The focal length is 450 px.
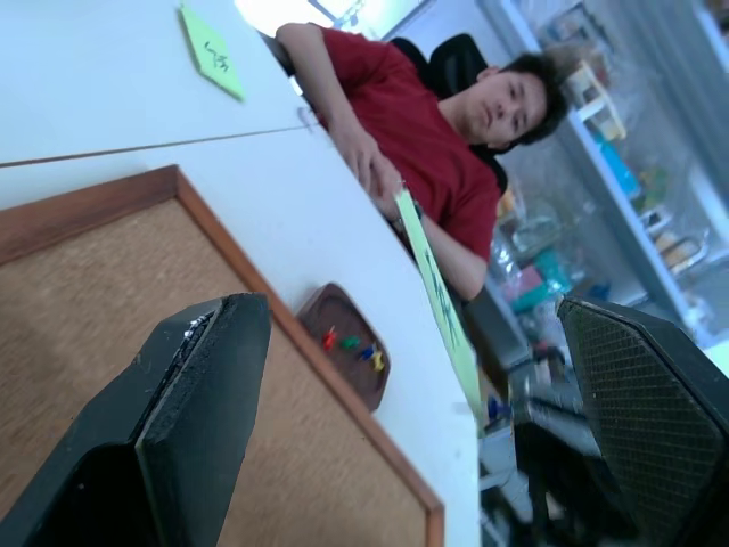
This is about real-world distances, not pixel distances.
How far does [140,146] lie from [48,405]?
0.164 meters

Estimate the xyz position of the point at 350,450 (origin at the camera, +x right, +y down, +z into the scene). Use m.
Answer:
(-0.009, 0.107, 0.275)

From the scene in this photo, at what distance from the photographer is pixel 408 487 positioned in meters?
0.310

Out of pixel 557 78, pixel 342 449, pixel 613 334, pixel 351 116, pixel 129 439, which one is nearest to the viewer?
pixel 129 439

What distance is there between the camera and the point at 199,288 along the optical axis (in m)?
0.238

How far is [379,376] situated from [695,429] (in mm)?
299

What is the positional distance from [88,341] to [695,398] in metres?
0.187

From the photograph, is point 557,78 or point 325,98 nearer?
point 325,98

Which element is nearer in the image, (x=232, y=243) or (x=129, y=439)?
(x=129, y=439)

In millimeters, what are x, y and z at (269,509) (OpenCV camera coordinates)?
(-43, 105, 201)

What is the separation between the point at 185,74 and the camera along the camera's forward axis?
0.363 meters

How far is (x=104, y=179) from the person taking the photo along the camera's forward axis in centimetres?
22.2

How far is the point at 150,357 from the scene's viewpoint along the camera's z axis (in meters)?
0.067

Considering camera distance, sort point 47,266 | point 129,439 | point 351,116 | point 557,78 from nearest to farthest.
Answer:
point 129,439 → point 47,266 → point 351,116 → point 557,78

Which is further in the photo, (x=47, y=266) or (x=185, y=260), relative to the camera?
(x=185, y=260)

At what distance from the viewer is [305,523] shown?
21.4cm

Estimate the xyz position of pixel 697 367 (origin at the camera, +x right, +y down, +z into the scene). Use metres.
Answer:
(0.050, 0.014, 0.066)

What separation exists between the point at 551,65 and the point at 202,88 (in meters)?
0.945

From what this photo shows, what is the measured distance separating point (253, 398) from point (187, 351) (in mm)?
29

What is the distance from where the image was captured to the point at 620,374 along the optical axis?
0.257 ft

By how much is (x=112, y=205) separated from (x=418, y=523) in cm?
26.6

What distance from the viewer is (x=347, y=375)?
12.28 inches

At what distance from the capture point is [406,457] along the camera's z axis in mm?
319
